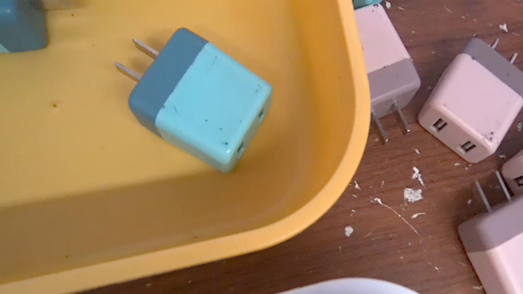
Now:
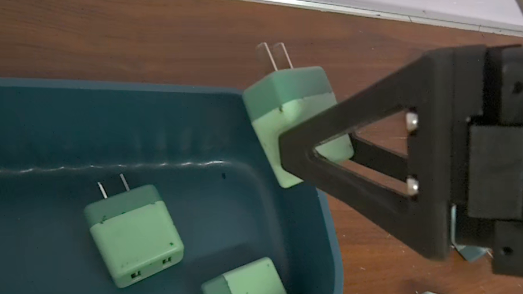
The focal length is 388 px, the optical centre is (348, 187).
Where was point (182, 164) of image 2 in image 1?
out of view
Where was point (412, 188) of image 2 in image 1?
out of view
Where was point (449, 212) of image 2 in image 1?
moved
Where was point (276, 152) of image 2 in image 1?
moved
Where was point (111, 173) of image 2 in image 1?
out of view
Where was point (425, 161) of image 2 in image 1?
moved
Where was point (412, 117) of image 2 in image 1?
moved
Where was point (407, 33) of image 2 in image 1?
out of view
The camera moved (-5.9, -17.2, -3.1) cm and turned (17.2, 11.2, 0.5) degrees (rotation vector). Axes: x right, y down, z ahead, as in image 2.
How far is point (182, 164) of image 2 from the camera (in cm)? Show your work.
Match in image 1: out of view, so can't triangulate
Depth by eye ≈ 28.5 cm
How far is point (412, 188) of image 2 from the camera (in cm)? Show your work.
Match in image 1: out of view, so can't triangulate
Depth by eye ≈ 12.7 cm
